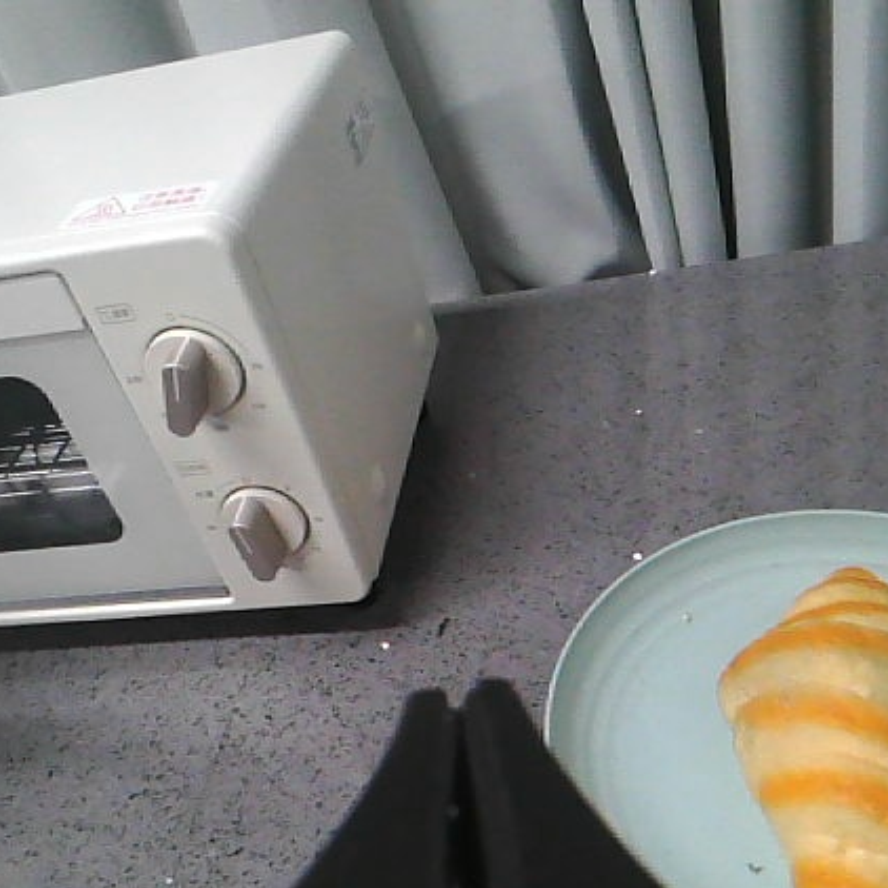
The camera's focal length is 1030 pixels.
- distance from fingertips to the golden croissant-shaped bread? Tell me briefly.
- It's 24.4cm.
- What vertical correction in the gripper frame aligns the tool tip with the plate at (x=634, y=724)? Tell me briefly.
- It's 15.3cm down.
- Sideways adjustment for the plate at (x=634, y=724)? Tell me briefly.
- I'd say 6.7cm right.
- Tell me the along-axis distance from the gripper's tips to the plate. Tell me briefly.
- 23.6cm along the approach axis.
